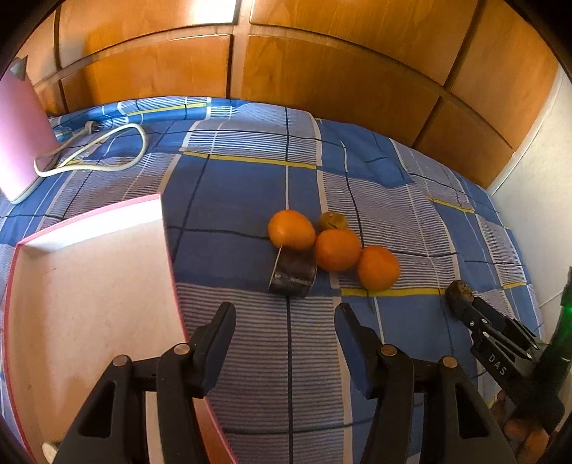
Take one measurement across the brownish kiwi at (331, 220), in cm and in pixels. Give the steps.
Physical span ≈ 2.6 cm
Edges: (318, 223), (346, 218)
Apparent span = sqrt((346 - 318)^2 + (223 - 218)^2) = 28 px
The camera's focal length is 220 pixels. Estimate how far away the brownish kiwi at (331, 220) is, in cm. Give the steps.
Depth = focal length * physical span / apparent span = 220 * 2.6 / 28 = 20.4 cm
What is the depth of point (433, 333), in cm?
16.8
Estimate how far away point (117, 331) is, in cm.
11.7
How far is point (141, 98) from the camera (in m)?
0.260
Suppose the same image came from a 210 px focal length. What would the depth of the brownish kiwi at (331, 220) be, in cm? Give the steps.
Depth = focal length * physical span / apparent span = 210 * 2.6 / 28 = 19.5 cm
